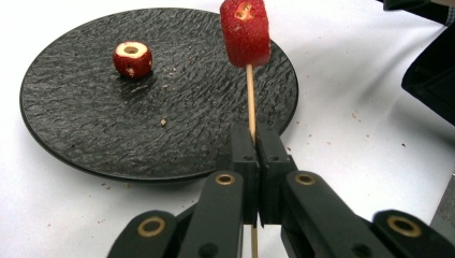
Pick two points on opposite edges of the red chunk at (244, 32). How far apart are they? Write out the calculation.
Actual span ≈ 1.9 cm
Opposite edges: (223, 35), (268, 30)
Span in pixels = √((268 - 223)² + (35 - 30)²) = 45 px
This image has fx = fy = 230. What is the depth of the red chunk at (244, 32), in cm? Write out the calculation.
Depth = focal length · actual span / span in pixels = 230 · 1.9 / 45 = 9.7 cm
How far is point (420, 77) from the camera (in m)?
0.186
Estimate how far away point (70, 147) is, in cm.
13.5
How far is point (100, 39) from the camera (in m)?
0.214
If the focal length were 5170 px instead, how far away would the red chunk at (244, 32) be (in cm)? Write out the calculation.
Depth = focal length · actual span / span in pixels = 5170 · 1.9 / 45 = 218.3 cm
